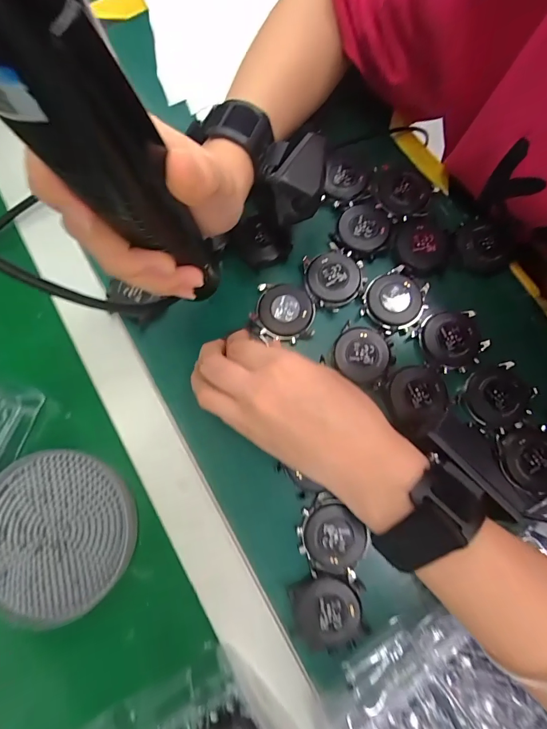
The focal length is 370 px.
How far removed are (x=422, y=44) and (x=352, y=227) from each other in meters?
0.126

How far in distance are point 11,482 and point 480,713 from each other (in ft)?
1.142

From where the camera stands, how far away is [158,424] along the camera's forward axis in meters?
0.283

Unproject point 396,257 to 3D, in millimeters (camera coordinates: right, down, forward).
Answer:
(99, -86, 300)

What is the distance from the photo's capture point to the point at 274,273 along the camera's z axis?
0.305 m

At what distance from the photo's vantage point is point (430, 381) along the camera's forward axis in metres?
0.276

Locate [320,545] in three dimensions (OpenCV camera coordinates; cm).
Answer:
(3.3, 12.5, 25.7)

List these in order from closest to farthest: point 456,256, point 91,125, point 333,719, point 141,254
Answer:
point 91,125 → point 141,254 → point 333,719 → point 456,256

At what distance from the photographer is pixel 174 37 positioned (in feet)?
1.782

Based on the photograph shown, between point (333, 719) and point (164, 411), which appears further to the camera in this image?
point (164, 411)

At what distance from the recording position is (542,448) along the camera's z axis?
264mm

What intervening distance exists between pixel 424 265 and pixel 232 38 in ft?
1.746

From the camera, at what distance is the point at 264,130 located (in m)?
0.242

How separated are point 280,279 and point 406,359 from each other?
118 mm

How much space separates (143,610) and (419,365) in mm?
270

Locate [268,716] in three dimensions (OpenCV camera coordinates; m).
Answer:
(-0.003, 0.211, 0.222)

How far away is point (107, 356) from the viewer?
28.7 cm

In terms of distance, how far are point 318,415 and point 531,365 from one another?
0.684 ft

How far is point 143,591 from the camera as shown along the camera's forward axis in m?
0.269

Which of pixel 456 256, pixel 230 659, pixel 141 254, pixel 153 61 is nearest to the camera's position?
pixel 141 254

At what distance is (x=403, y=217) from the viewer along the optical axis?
307 millimetres

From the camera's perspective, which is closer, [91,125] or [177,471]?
[91,125]
